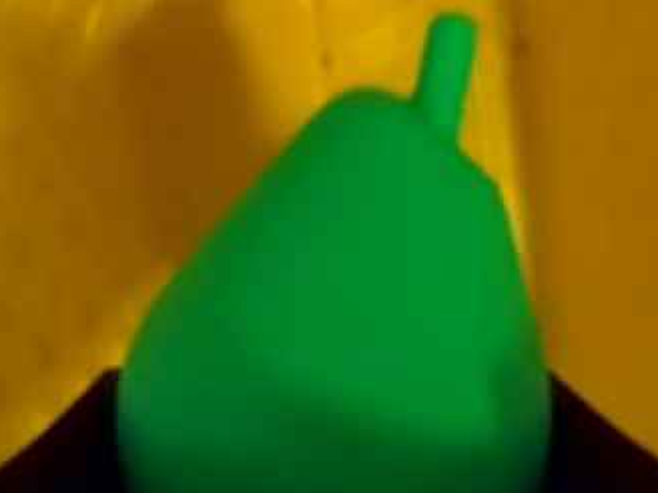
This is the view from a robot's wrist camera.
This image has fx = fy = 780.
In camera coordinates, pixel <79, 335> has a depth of 195 millimeters.
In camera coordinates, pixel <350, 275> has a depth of 104 millimeters.
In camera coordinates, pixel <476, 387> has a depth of 102 millimeters.
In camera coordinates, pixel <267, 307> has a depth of 102 millimeters.
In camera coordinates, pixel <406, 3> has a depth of 225 millimeters.
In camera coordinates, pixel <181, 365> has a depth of 103 millimeters.
